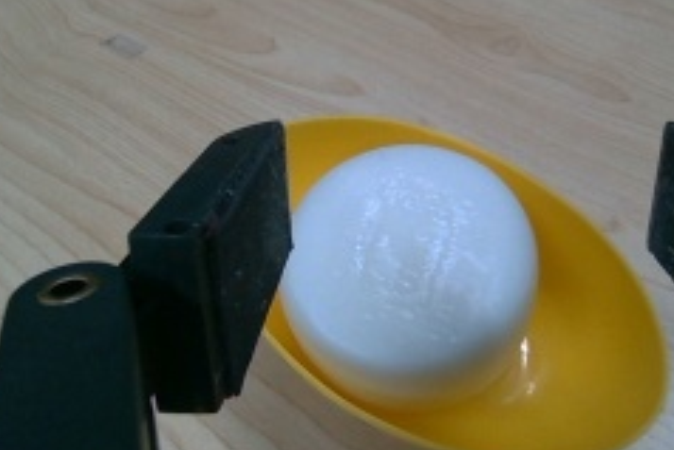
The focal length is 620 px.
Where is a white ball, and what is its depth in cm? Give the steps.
Position in the image: (412, 273)
Edge pixels: (387, 404), (433, 148)
Size in the image = √((433 − 387)² + (404 − 148)²) = 260 px
Physical size ≈ 6.4 cm
Distance = focal length × physical size ÷ size in the image = 620 × 6.4 ÷ 260 = 15.3 cm
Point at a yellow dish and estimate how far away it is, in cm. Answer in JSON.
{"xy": [573, 403], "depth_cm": 14.5}
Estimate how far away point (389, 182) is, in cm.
16.0
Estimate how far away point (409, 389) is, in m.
0.135
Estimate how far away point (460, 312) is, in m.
0.139
